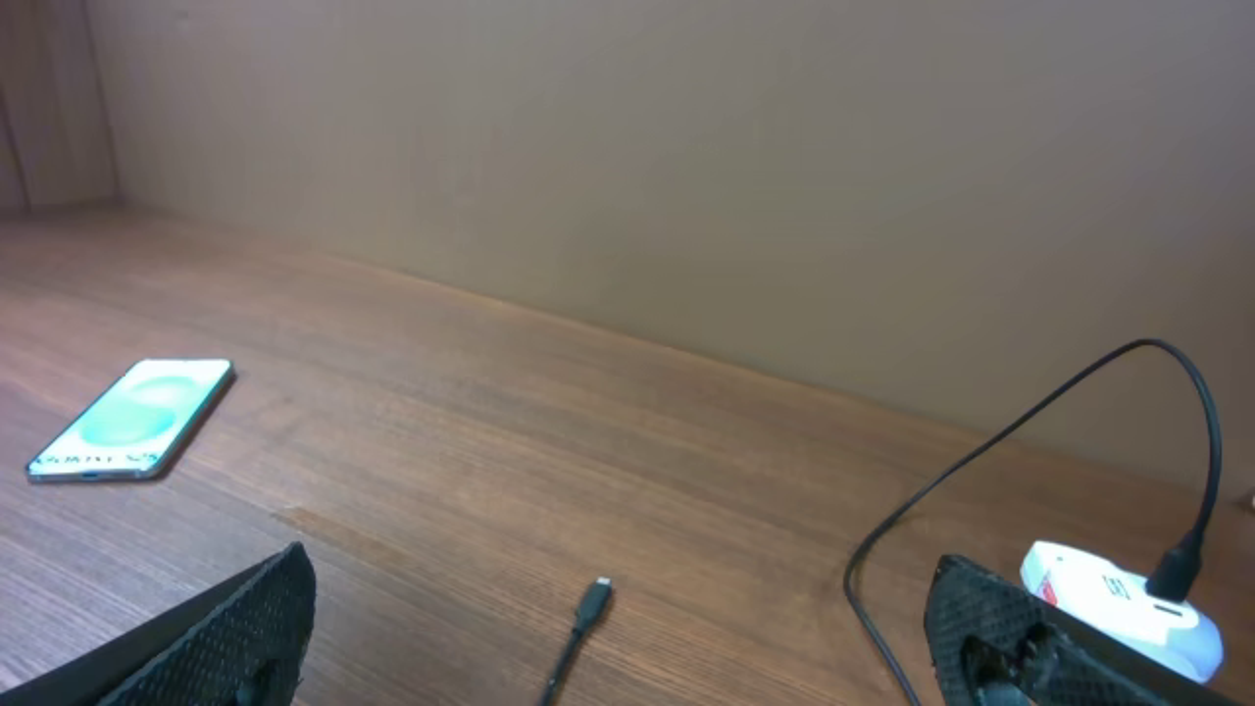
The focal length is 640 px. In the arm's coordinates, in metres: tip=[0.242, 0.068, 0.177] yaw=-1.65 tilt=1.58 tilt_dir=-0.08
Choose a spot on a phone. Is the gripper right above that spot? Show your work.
Phone: at (124, 440)
Going straight down, the gripper lands: below the picture
Error right in the picture: about -0.291 m
Error up in the picture: about 0.263 m
Picture right, in the arm's axes = (cos(yaw), sin(yaw)) = (cos(-1.65), sin(-1.65)) = (-0.079, -0.997)
Picture up, in the arm's axes = (-sin(yaw), cos(yaw)) = (0.997, -0.079)
Move = error right * picture right + error up * picture up = -0.291 * (-0.079, -0.997) + 0.263 * (0.997, -0.079) = (0.285, 0.269) m
New position = tip + move = (0.242, 0.068) + (0.285, 0.269) = (0.527, 0.337) m
Length of the move = sqrt(0.285^2 + 0.269^2) = 0.392 m
Lined up (within 0.02 m)? 0.392 >= 0.02, so no
